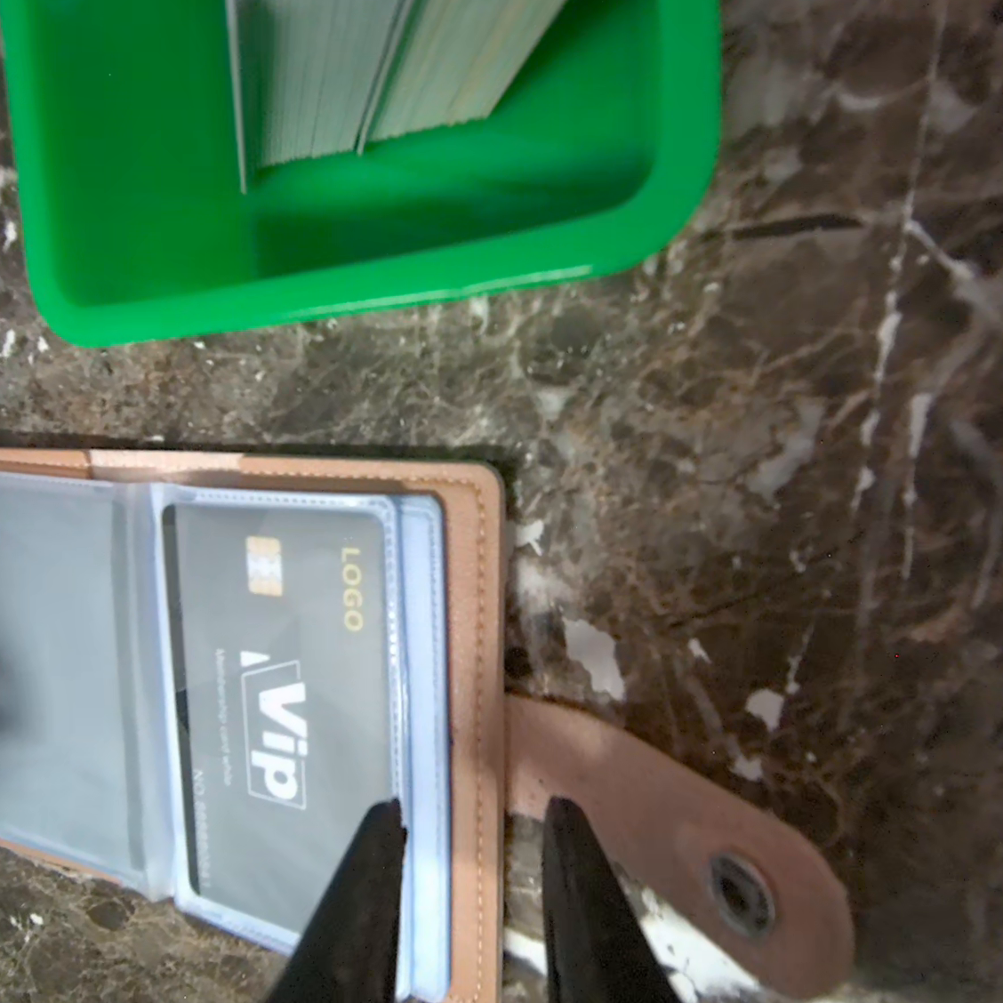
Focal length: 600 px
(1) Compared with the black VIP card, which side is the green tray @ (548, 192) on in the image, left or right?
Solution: right
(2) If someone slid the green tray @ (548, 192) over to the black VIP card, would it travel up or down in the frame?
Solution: down
